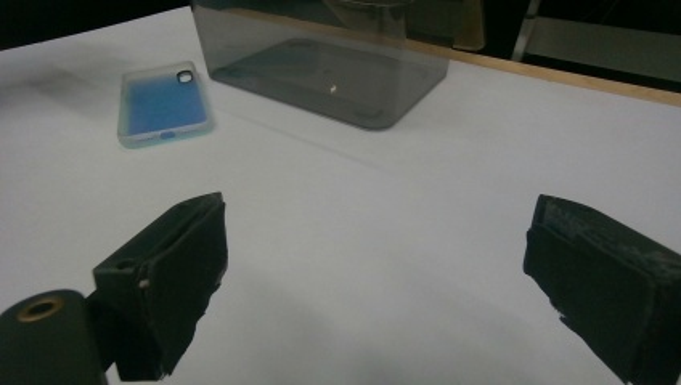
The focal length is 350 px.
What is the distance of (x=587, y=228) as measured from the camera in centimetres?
7.1

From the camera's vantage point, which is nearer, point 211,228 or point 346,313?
point 211,228

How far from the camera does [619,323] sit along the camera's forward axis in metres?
0.06

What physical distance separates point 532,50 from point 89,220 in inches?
69.24

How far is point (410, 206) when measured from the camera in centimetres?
22.6

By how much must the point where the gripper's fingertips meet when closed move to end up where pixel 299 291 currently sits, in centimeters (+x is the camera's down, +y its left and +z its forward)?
(4.4, 2.9, 6.6)

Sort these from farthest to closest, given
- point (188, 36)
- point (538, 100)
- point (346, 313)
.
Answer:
1. point (188, 36)
2. point (538, 100)
3. point (346, 313)

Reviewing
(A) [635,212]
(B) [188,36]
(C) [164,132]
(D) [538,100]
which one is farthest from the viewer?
(B) [188,36]

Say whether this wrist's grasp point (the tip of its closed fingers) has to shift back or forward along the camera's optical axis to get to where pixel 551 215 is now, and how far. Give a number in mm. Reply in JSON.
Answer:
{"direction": "back", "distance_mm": 32}

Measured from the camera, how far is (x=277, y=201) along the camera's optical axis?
0.23 meters

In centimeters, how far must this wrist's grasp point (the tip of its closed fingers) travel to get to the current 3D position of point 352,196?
12.1

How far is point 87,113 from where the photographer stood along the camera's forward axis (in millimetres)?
323

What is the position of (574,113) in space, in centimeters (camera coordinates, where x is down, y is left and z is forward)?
(-7.3, -21.7, 32.1)

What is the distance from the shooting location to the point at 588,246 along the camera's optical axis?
0.07m

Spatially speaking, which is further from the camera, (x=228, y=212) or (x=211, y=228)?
(x=228, y=212)

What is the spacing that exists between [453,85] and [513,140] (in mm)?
109

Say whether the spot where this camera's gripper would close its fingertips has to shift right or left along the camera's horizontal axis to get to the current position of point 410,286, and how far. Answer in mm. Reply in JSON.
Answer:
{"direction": "right", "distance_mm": 27}

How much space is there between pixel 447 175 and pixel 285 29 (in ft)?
0.57

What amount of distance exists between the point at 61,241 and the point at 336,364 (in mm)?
177

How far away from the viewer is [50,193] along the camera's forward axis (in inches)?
9.30

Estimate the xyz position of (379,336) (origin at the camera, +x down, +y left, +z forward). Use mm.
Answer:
(66, -18, 160)

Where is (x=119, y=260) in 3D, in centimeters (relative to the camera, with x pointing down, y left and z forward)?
(1.2, 3.8, 6.0)

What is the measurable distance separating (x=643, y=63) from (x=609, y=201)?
1598 mm

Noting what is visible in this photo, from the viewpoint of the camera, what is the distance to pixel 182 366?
150 mm

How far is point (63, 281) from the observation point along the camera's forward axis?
183mm

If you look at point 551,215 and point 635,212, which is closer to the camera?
point 551,215

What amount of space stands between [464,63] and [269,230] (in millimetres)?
330
